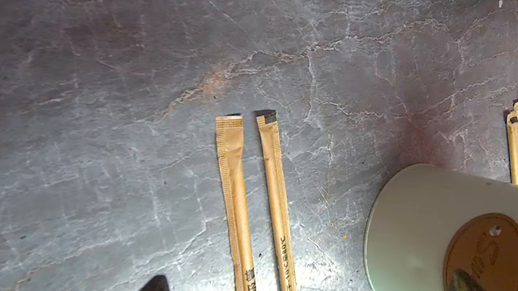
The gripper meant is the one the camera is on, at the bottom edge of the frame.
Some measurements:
What distance lies between the brown leather-like oval label and the tips of the gripper?
1: 4.5 in 2: 8.1 in 3: 14.6 in
Answer:
1: 4.5 in
